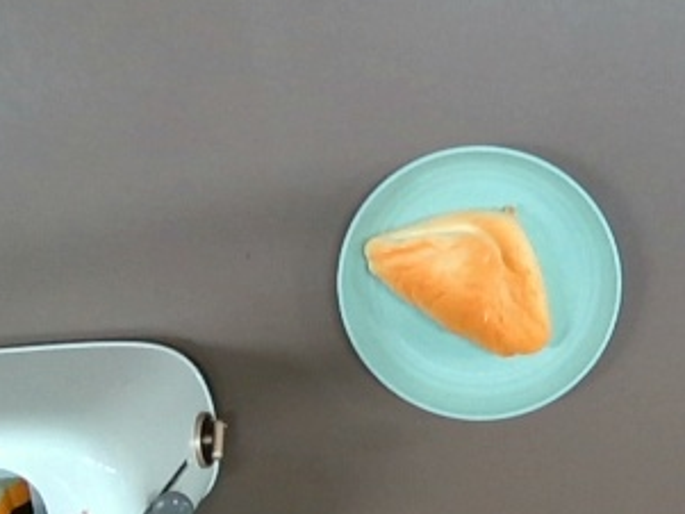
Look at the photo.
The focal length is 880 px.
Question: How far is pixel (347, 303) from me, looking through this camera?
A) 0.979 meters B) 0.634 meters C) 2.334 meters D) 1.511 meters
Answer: B

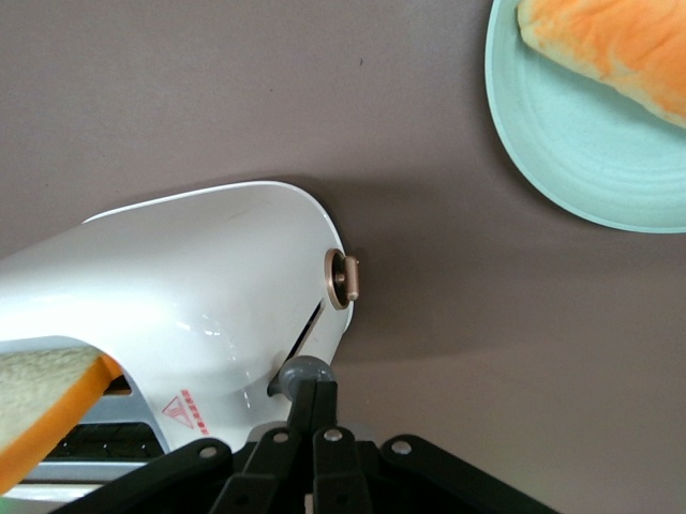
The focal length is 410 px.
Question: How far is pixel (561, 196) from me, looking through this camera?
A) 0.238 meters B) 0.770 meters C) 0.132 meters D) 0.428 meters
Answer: A

